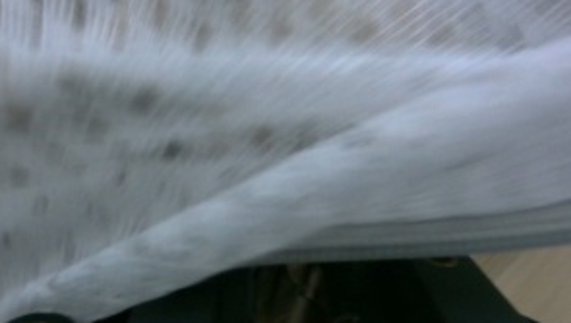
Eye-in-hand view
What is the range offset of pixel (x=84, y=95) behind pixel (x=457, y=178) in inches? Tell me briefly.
Roughly 1.0 inches farther from the camera.
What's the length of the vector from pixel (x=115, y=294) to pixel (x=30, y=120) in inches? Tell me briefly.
approx 2.0 inches
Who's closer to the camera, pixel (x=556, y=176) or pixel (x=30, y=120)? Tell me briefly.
Pixel (x=556, y=176), I think.
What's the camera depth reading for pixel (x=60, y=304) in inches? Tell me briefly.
That's 2.5 inches.
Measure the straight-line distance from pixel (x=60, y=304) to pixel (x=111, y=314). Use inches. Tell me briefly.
Around 0.3 inches, point to point.
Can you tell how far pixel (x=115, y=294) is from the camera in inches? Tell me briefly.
Approximately 2.5 inches.
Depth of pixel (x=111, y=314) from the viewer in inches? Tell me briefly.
Pixel (x=111, y=314) sits about 2.5 inches away.
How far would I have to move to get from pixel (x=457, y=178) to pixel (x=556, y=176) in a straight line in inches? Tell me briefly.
Roughly 0.6 inches in a straight line.
